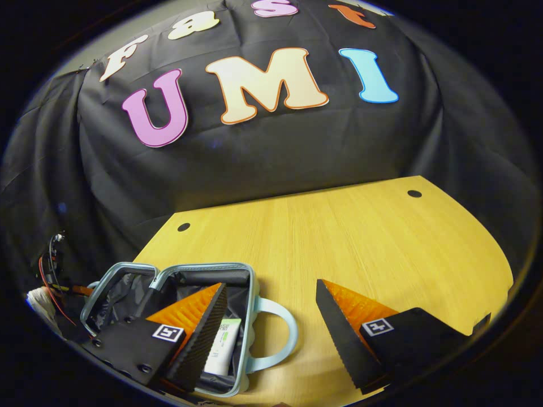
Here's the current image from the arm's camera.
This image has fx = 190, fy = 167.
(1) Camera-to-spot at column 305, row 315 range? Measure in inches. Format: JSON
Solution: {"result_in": 10.4}
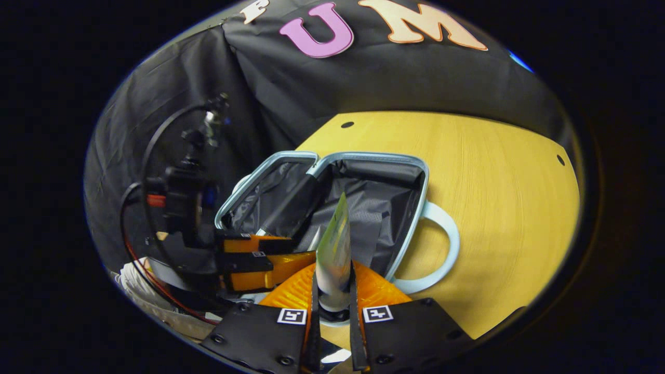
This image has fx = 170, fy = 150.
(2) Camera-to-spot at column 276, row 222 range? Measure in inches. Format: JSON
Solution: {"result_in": 11.3}
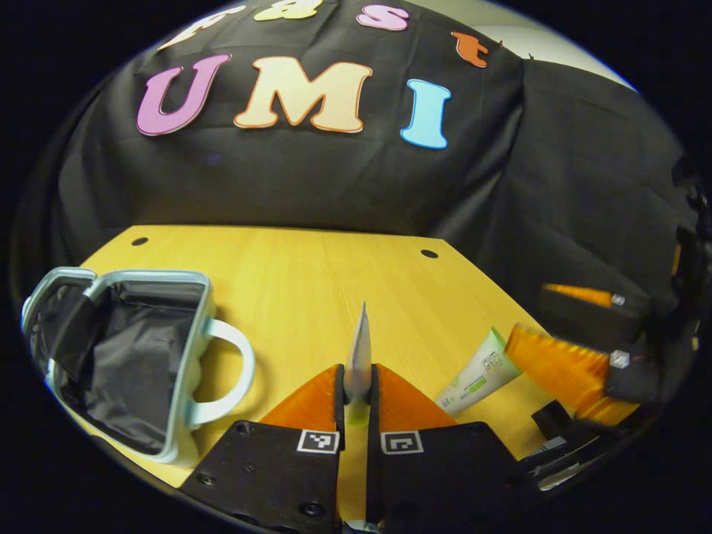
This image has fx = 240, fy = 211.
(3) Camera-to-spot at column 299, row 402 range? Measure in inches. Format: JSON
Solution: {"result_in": 3.5}
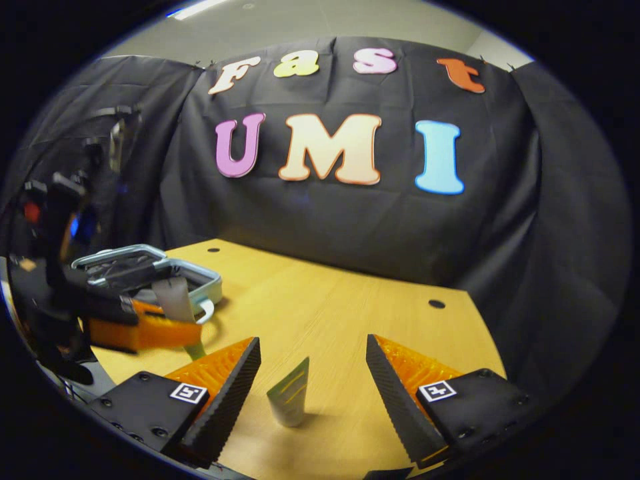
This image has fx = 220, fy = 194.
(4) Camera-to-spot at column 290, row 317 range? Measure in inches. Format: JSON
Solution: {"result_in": 17.9}
